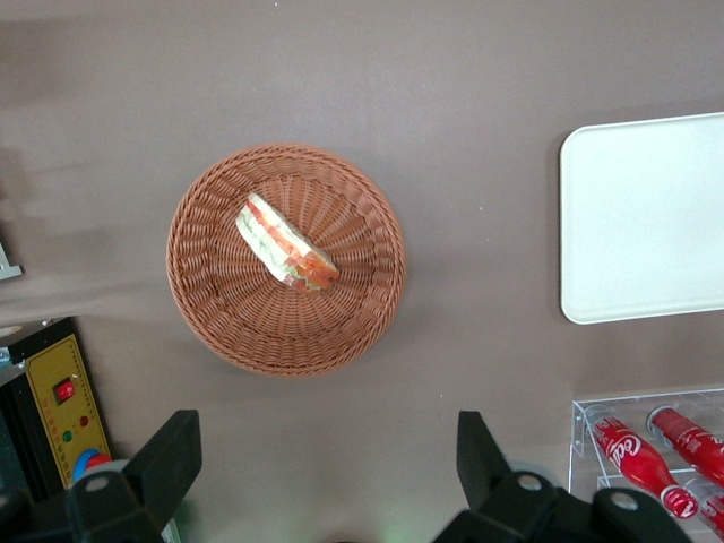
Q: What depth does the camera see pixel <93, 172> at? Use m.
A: 0.563 m.
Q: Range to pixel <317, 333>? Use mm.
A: 600 mm.
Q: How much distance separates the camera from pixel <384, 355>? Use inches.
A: 24.6 in.
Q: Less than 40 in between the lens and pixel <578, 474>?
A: Yes.
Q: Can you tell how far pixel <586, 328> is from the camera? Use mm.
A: 622 mm.
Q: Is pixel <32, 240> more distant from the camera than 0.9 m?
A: No.
